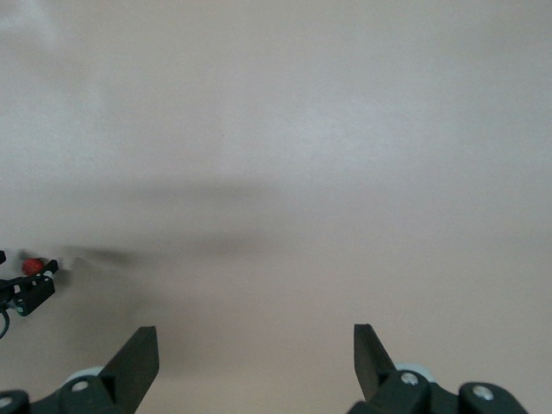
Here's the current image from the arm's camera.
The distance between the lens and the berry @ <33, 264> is 0.569 m.
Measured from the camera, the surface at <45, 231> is 0.591 m away.
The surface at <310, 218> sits 0.582 m from the camera.
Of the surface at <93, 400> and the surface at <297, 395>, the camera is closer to the surface at <93, 400>.
